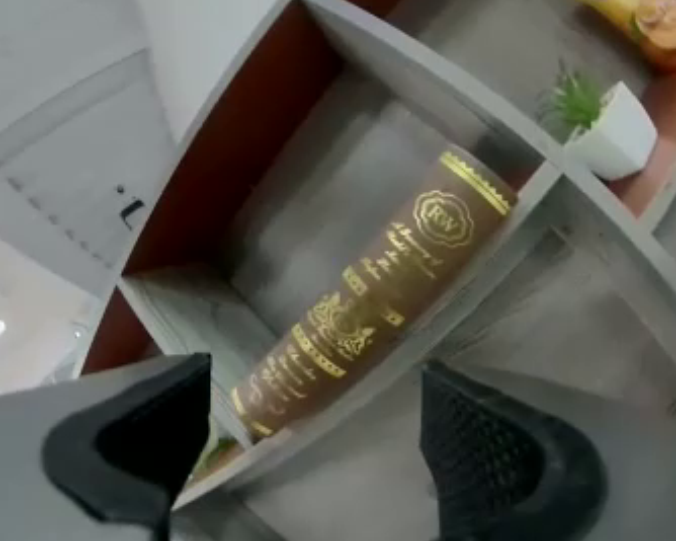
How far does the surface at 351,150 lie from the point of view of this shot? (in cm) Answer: 30.7
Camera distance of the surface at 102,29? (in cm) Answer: 99.9
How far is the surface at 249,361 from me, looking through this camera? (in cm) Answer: 30.9
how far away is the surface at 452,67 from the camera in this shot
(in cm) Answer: 14.8
